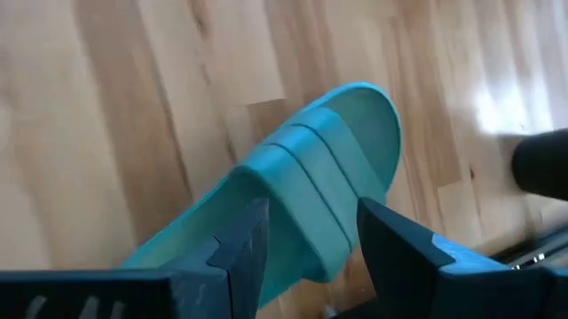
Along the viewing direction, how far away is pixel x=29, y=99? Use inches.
Maybe 7.2 in.

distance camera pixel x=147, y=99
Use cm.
20.4 cm from the camera.

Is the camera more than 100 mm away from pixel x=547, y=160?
yes

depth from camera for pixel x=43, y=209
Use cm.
Pixel x=43, y=209 sits about 18.6 cm away.

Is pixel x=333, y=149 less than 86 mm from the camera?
no

